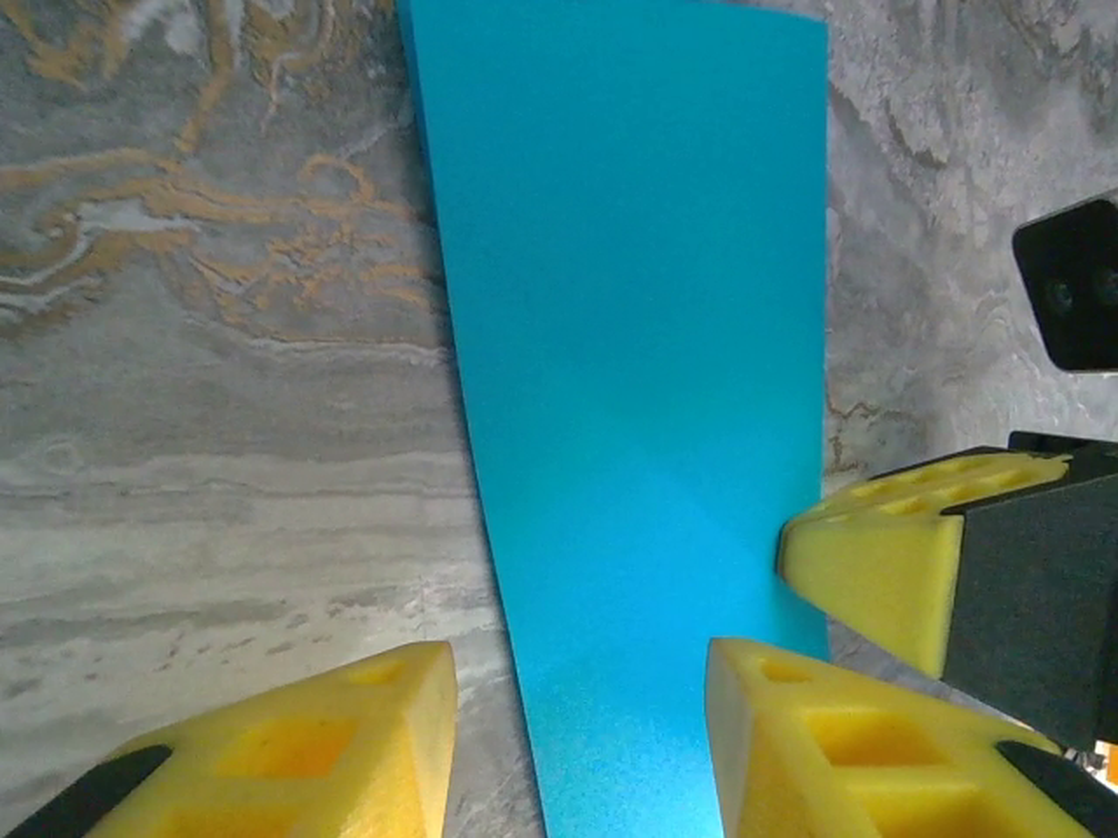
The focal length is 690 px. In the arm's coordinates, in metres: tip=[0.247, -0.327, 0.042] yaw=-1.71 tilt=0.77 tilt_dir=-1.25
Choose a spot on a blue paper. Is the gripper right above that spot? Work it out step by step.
Blue paper: pixel (626, 152)
Where the gripper would land: (471, 617)
Offset right in the image ≈ 0.031 m
Offset up in the image ≈ 0.078 m
Image right, in the arm's axes = (cos(yaw), sin(yaw)) = (cos(-1.71), sin(-1.71)) = (-0.139, -0.990)
Image up, in the arm's axes = (-sin(yaw), cos(yaw)) = (0.990, -0.139)
Move = offset right × image right + offset up × image up = 0.031 × (-0.139, -0.990) + 0.078 × (0.990, -0.139) = (0.073, -0.042) m
Target = tip + move = (0.247, -0.327) + (0.073, -0.042) = (0.320, -0.369) m
Distance to move = √(0.073² + (-0.042)²) = 0.084 m
Lined up (within 0.02 m)? 0.084 ≥ 0.02, so no
